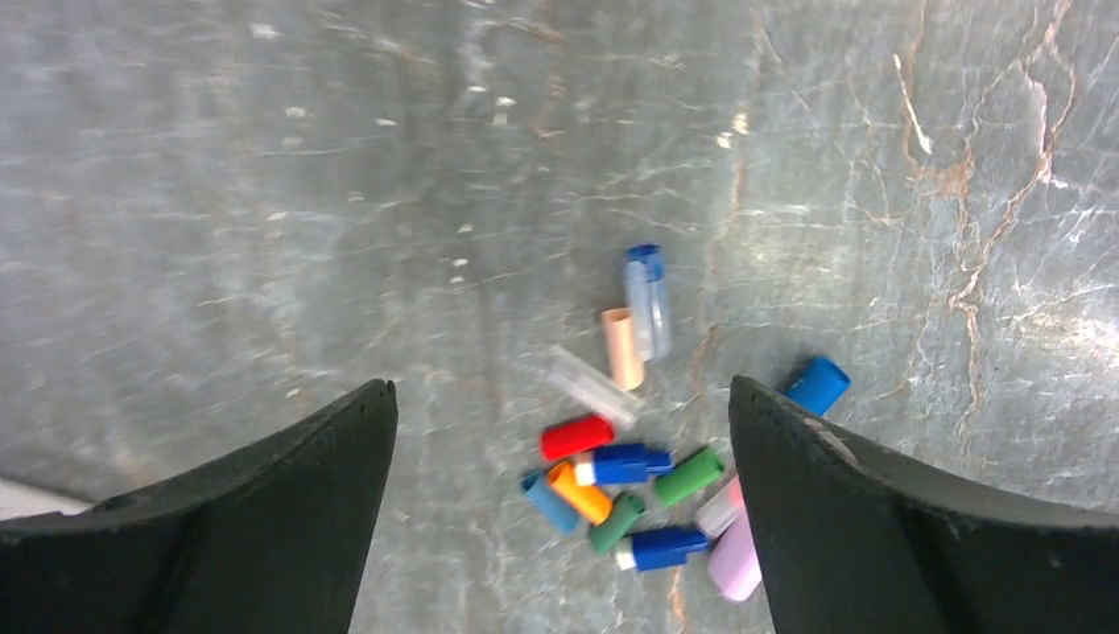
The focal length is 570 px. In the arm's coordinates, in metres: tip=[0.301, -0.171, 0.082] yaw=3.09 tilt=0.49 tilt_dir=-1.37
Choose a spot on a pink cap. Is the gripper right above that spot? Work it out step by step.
Pink cap: pixel (733, 567)
Going straight down, the gripper lands at: (587, 289)
Error right in the image ≈ 0.066 m
Error up in the image ≈ -0.121 m
Image right, in the arm's axes = (cos(yaw), sin(yaw)) = (cos(3.09), sin(3.09)) = (-0.999, 0.052)
Image up, in the arm's axes = (-sin(yaw), cos(yaw)) = (-0.052, -0.999)
Move = error right × image right + error up × image up = 0.066 × (-0.999, 0.052) + (-0.121) × (-0.052, -0.999) = (-0.060, 0.124) m
New position = tip + move = (0.301, -0.171) + (-0.060, 0.124) = (0.241, -0.047) m
Length of the move = √((-0.060)² + 0.124²) = 0.138 m
Lined up (within 0.02 m)? 0.138 ≥ 0.02, so no
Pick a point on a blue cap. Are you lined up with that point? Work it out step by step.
Blue cap: pixel (821, 383)
Going straight down, the gripper lands at: (587, 289)
Error right in the image ≈ 0.090 m
Error up in the image ≈ -0.031 m
Image right, in the arm's axes = (cos(yaw), sin(yaw)) = (cos(3.09), sin(3.09)) = (-0.999, 0.052)
Image up, in the arm's axes = (-sin(yaw), cos(yaw)) = (-0.052, -0.999)
Move = error right × image right + error up × image up = 0.090 × (-0.999, 0.052) + (-0.031) × (-0.052, -0.999) = (-0.088, 0.036) m
New position = tip + move = (0.301, -0.171) + (-0.088, 0.036) = (0.213, -0.135) m
Length of the move = √((-0.088)² + 0.036²) = 0.095 m
Lined up (within 0.02 m)? 0.095 ≥ 0.02, so no
